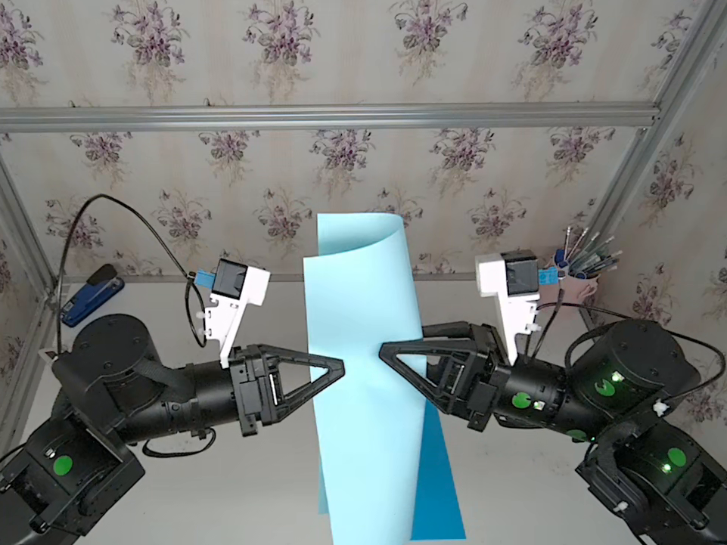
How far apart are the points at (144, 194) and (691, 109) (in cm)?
99.6
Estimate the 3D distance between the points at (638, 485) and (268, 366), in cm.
30.8
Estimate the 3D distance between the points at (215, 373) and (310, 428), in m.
0.100
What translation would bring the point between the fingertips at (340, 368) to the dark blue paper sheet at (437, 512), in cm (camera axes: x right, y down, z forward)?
18.7, 25.9, 39.1
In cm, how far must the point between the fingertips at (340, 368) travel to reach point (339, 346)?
2.0
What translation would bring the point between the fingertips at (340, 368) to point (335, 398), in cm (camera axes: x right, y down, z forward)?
-0.5, 2.7, -0.1
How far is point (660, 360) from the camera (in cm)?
40.5
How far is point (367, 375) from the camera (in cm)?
50.5
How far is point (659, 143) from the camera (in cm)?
99.8
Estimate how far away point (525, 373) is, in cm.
47.2
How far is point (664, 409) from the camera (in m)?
0.398
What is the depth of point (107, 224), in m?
1.148
